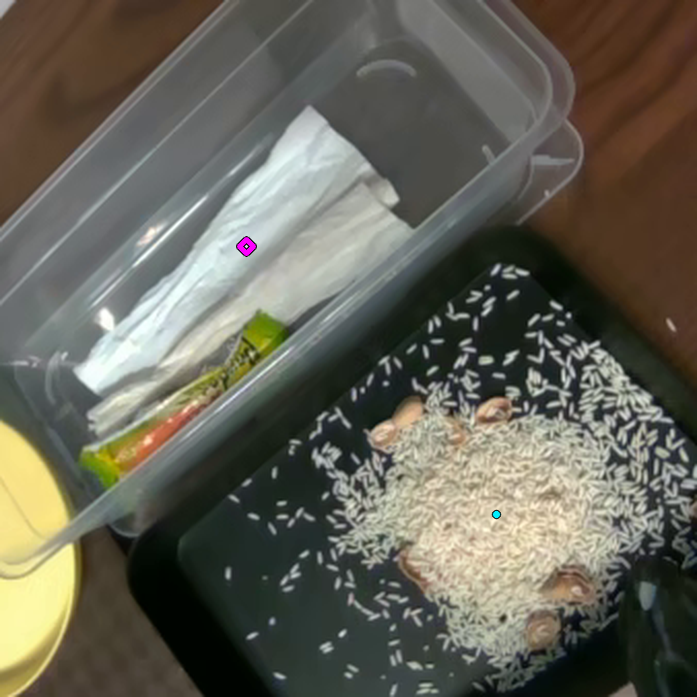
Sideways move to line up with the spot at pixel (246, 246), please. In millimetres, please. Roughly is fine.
21 mm to the left or so.
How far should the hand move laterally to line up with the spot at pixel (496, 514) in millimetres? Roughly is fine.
I'd say 104 mm to the right.
